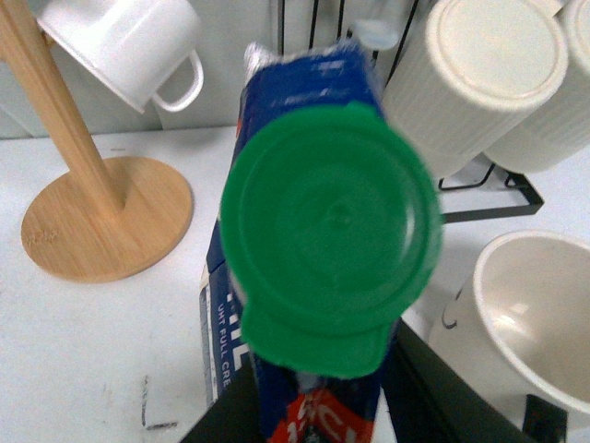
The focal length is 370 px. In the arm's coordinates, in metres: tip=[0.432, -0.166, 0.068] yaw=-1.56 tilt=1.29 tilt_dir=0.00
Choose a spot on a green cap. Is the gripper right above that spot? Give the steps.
Green cap: pixel (330, 217)
Where the gripper would land: (327, 304)
Gap right in the image ≈ -0.007 m
Gap up in the image ≈ -0.013 m (measured parallel to the ground, though from here the point appears above the landing spot)
Image right, in the arm's axes = (cos(yaw), sin(yaw)) = (cos(-1.56), sin(-1.56)) = (0.011, -1.000)
Image up, in the arm's axes = (-sin(yaw), cos(yaw)) = (1.000, 0.011)
Move = gap right × image right + gap up × image up = -0.007 × (0.011, -1.000) + (-0.013) × (1.000, 0.011) = (-0.013, 0.007) m
Goal = tip + move = (0.432, -0.166) + (-0.013, 0.007) = (0.419, -0.159) m
Length of the move = √((-0.013)² + 0.007²) = 0.015 m
Lined up (within 0.02 m)? 0.015 < 0.02, so yes
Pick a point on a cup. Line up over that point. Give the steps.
Cup: pixel (513, 332)
Where the gripper would land: (327, 304)
Gap right in the image ≈ 0.148 m
Gap up in the image ≈ 0.065 m (measured parallel to the ground, though from here the point appears below the landing spot)
Image right, in the arm's axes = (cos(yaw), sin(yaw)) = (cos(-1.56), sin(-1.56)) = (0.011, -1.000)
Image up, in the arm's axes = (-sin(yaw), cos(yaw)) = (1.000, 0.011)
Move = gap right × image right + gap up × image up = 0.148 × (0.011, -1.000) + 0.065 × (1.000, 0.011) = (0.067, -0.147) m
Goal = tip + move = (0.432, -0.166) + (0.067, -0.147) = (0.499, -0.313) m
Length of the move = √(0.067² + (-0.147)²) = 0.162 m
Already lined up (within 0.02 m)? 0.162 ≥ 0.02, so no
